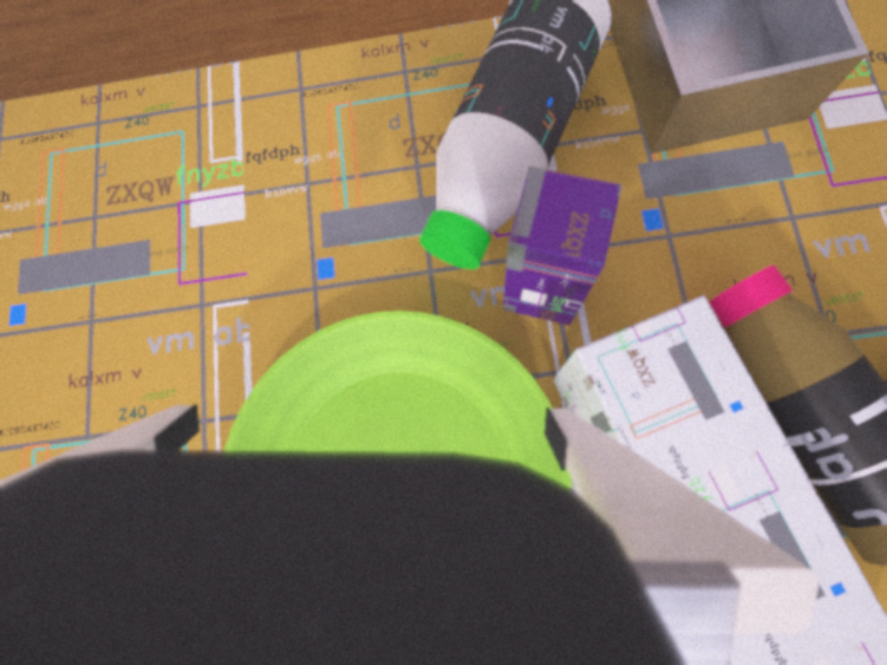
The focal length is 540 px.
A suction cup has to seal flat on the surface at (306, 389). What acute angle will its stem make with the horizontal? ~57°.
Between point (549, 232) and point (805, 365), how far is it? ~114 millimeters.
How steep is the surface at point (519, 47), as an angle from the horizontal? ~12°.
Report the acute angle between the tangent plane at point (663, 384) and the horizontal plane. ~0°.
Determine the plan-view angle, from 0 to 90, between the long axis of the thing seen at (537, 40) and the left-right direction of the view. ~66°.
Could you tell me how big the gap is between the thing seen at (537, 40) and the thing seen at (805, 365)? ~90 millimeters.
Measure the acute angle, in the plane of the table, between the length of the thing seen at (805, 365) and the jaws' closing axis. ~62°.
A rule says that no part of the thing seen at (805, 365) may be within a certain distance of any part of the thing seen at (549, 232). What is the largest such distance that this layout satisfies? ~54 millimeters.
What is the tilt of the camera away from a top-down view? ~14°.
